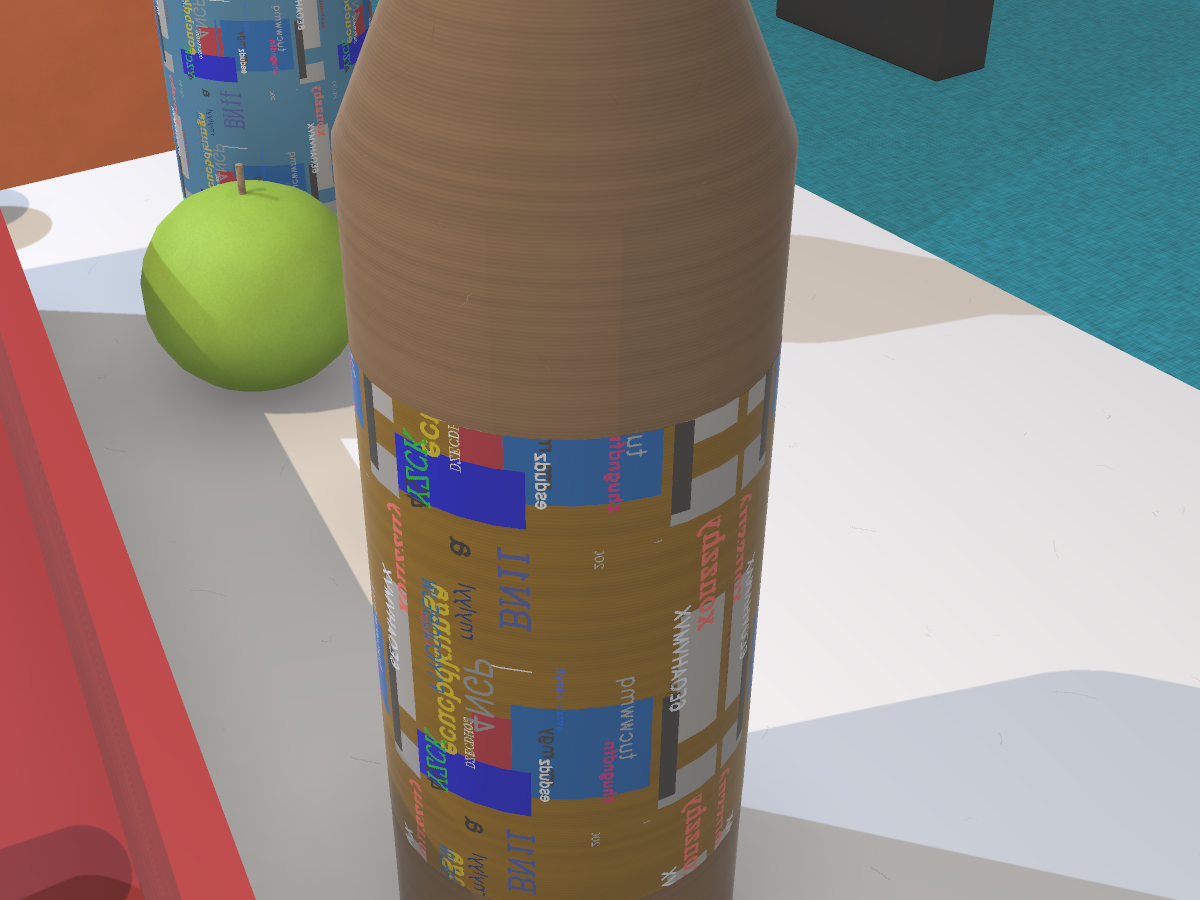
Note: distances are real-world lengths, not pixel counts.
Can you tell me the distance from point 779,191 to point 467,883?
0.498 feet

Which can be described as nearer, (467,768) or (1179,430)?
(467,768)

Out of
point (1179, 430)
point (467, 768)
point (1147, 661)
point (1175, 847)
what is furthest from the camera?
point (1179, 430)

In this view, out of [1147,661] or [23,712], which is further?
[1147,661]

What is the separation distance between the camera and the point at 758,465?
0.877ft

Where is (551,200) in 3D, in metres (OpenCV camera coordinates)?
(-0.007, -0.036, 0.219)

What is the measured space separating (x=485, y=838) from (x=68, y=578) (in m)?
0.097

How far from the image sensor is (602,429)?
240 millimetres

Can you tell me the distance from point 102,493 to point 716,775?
12.8 cm

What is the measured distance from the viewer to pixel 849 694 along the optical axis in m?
0.411

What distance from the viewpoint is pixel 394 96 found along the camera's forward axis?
0.227 m

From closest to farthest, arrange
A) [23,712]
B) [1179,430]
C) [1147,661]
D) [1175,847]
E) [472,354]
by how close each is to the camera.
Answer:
[472,354] → [1175,847] → [23,712] → [1147,661] → [1179,430]

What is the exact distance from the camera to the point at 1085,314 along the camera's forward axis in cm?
246.7

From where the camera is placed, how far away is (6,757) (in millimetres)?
385

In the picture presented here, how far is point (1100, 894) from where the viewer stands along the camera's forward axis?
0.356 metres

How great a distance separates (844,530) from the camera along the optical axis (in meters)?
0.473

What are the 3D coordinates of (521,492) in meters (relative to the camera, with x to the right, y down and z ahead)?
(-0.013, 0.007, 0.246)

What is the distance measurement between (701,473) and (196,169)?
0.360m

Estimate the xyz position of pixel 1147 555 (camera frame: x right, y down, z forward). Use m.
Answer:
(0.165, 0.032, 0.464)

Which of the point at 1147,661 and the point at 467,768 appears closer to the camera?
the point at 467,768

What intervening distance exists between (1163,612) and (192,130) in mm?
362

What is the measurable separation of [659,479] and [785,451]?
0.266m

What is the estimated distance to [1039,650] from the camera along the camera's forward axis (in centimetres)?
42.7
